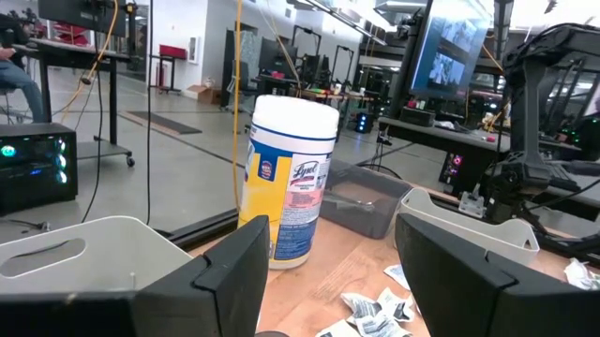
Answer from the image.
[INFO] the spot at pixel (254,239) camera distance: 8.5 centimetres
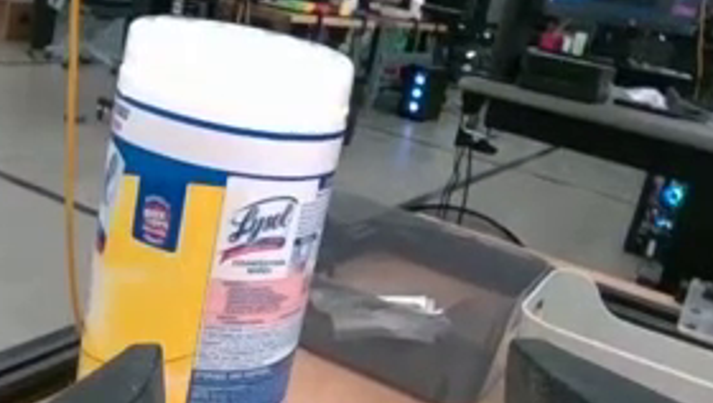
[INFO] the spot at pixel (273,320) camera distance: 37.3 centimetres
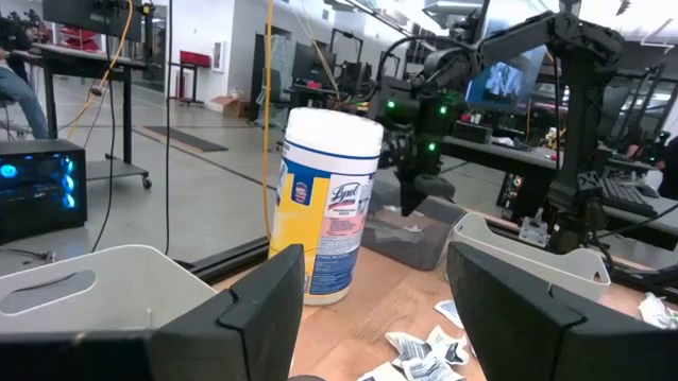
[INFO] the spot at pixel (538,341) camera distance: 6.3 centimetres
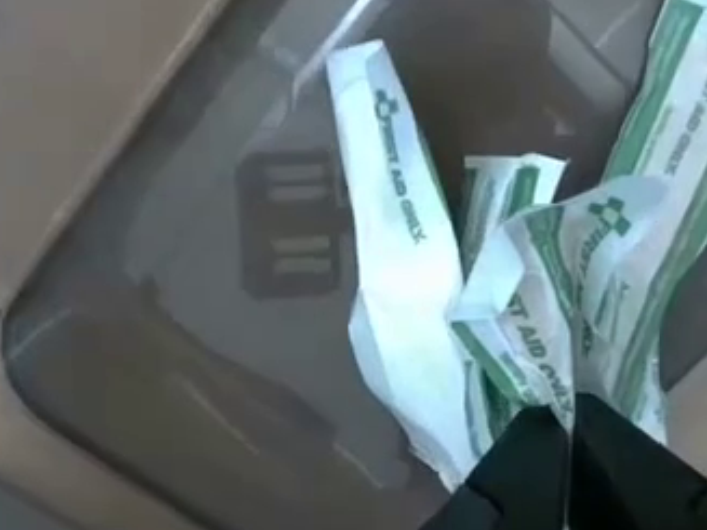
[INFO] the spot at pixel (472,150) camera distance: 13.8 centimetres
